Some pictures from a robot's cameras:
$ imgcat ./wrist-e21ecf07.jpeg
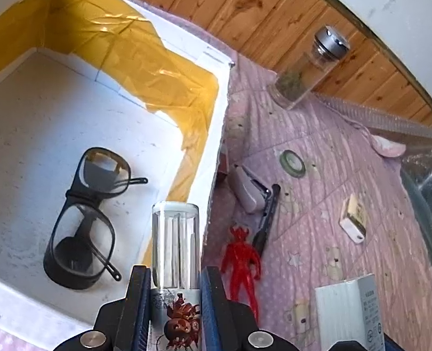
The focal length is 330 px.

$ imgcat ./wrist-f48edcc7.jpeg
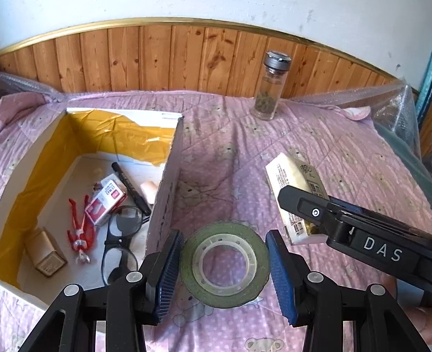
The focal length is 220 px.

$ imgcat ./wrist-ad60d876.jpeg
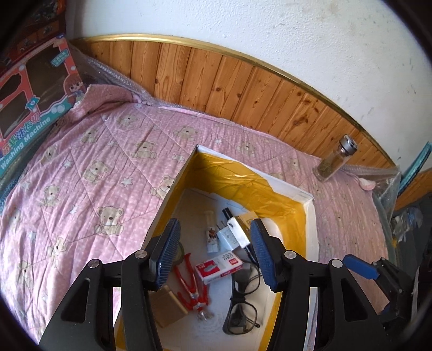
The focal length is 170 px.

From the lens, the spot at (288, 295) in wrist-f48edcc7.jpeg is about 7.2 cm away.
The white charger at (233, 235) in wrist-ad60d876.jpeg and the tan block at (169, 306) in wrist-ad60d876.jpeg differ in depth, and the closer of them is the tan block.
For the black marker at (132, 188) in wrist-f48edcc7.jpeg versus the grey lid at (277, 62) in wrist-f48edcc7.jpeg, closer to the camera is the black marker.
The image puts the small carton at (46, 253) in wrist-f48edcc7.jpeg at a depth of 21.4 cm.
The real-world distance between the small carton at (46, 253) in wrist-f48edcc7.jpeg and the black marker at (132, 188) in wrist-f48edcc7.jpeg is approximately 18.2 cm.
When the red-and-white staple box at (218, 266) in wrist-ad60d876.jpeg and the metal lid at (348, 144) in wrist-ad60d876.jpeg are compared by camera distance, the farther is the metal lid.
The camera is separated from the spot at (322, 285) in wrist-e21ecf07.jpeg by 41.6 cm.
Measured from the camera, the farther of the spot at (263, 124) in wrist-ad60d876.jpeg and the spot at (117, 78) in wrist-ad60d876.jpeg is the spot at (263, 124) in wrist-ad60d876.jpeg.
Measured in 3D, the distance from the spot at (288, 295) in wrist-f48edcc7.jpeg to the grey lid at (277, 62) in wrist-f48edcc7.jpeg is 52.6 cm.
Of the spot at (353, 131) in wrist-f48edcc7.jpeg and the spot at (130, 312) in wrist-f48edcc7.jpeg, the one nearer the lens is the spot at (130, 312) in wrist-f48edcc7.jpeg.
